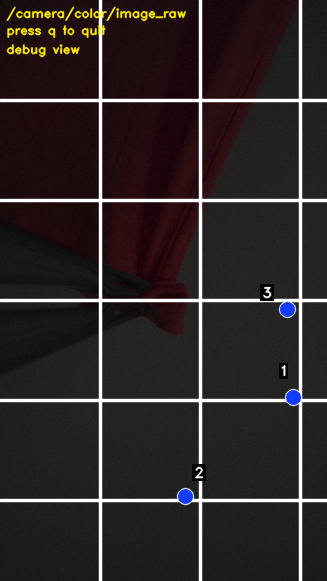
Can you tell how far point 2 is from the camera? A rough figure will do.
20 centimetres
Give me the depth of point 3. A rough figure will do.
26 centimetres
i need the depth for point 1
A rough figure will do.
19 centimetres
